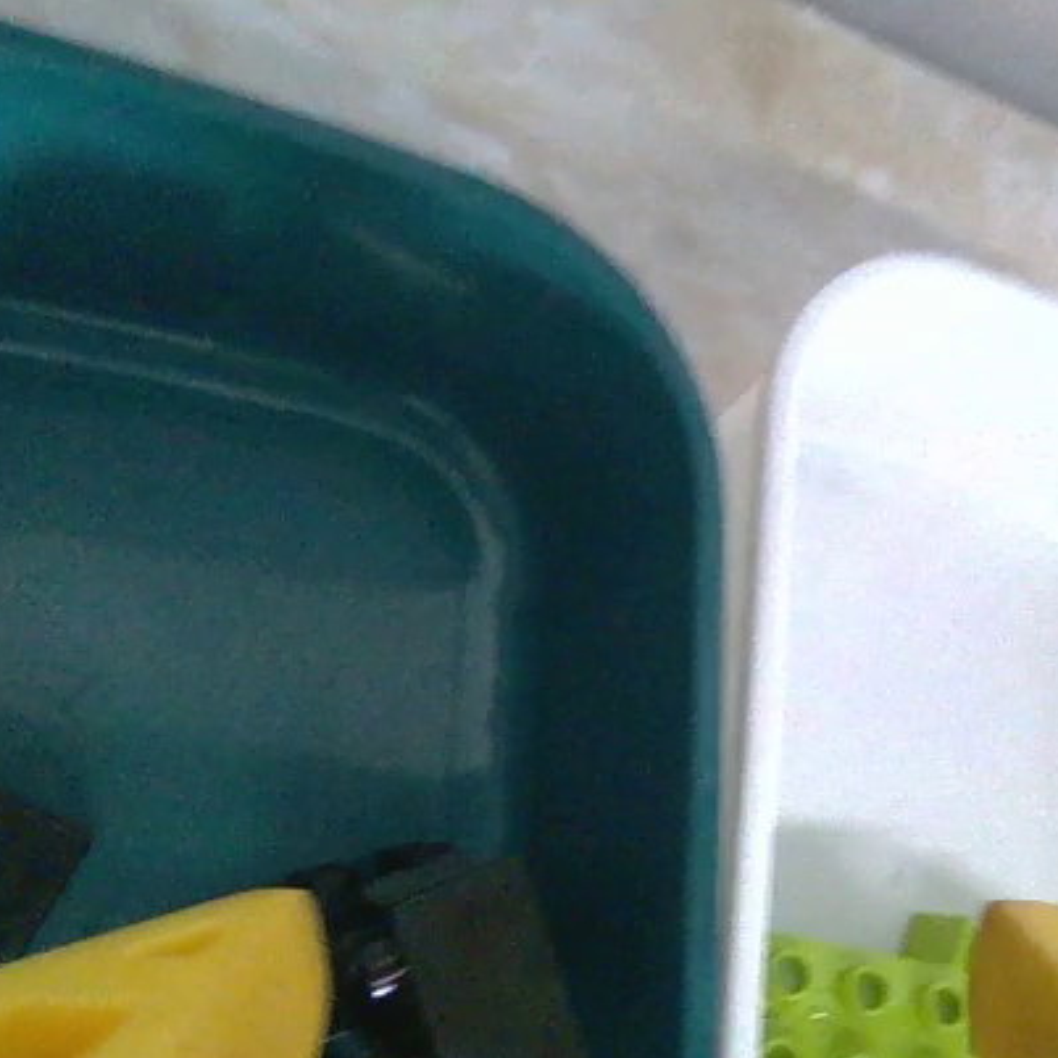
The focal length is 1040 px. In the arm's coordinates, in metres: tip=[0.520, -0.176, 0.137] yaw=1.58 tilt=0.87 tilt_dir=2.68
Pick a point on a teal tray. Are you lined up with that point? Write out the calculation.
Teal tray: pixel (267, 485)
Spot straight below the gripper: (457, 926)
Offset right in the image ~ -0.023 m
Offset up in the image ~ 0.079 m
Image right, in the arm's axes = (cos(yaw), sin(yaw)) = (cos(1.58), sin(1.58)) = (-0.009, 1.000)
Image up, in the arm's axes = (-sin(yaw), cos(yaw)) = (-1.000, -0.009)
Move = offset right * image right + offset up * image up = -0.023 * (-0.009, 1.000) + 0.079 * (-1.000, -0.009) = (-0.079, -0.024) m
Target = tip + move = (0.520, -0.176) + (-0.079, -0.024) = (0.441, -0.200) m
Length of the move = sqrt((-0.079)**2 + (-0.024)**2) = 0.083 m
Lined up (within 0.02 m)? 0.083 >= 0.02, so no
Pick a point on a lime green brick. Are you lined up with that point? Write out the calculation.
Lime green brick: pixel (869, 1030)
Spot straight below the gripper: (457, 926)
Offset right in the image ~ 0.095 m
Offset up in the image ~ -0.022 m
Image right, in the arm's axes = (cos(yaw), sin(yaw)) = (cos(1.58), sin(1.58)) = (-0.009, 1.000)
Image up, in the arm's axes = (-sin(yaw), cos(yaw)) = (-1.000, -0.009)
Move = offset right * image right + offset up * image up = 0.095 * (-0.009, 1.000) + (-0.022) * (-1.000, -0.009) = (0.021, 0.095) m
Target = tip + move = (0.520, -0.176) + (0.021, 0.095) = (0.541, -0.081) m
Length of the move = sqrt(0.021**2 + 0.095**2) = 0.097 m
Lined up (within 0.02 m)? 0.097 >= 0.02, so no
